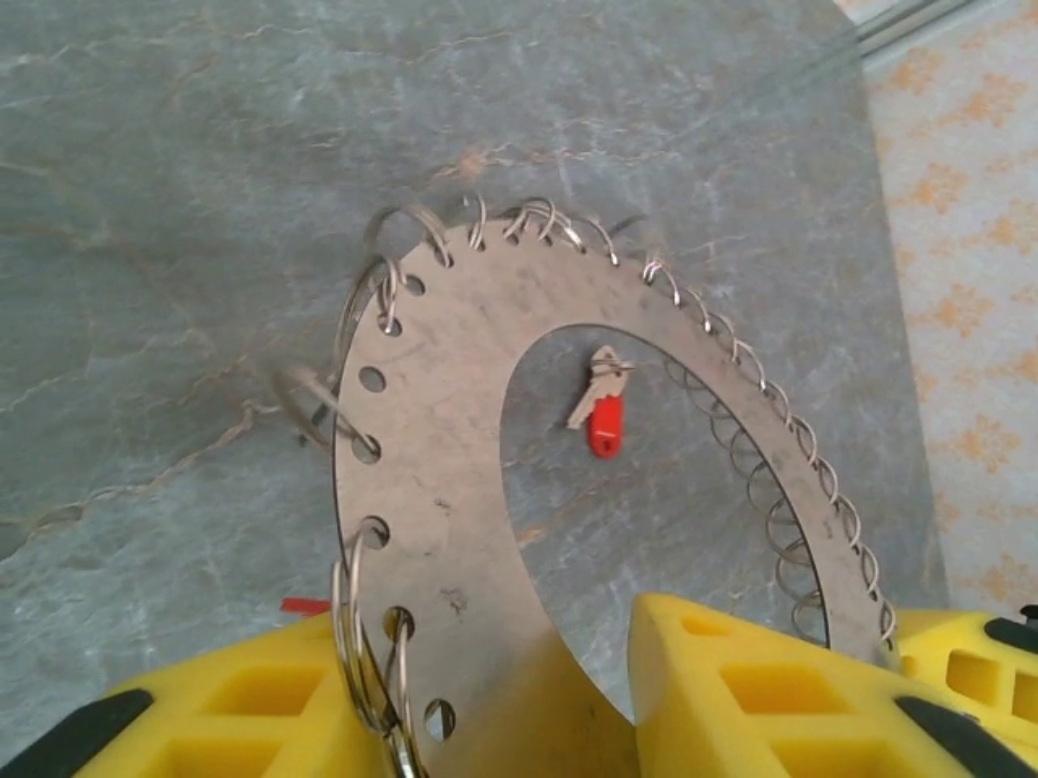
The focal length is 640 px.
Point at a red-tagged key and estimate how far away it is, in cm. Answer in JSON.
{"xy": [602, 414], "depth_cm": 31.6}
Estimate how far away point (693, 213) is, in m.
0.41
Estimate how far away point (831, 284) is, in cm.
54.1
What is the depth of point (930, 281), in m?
0.70
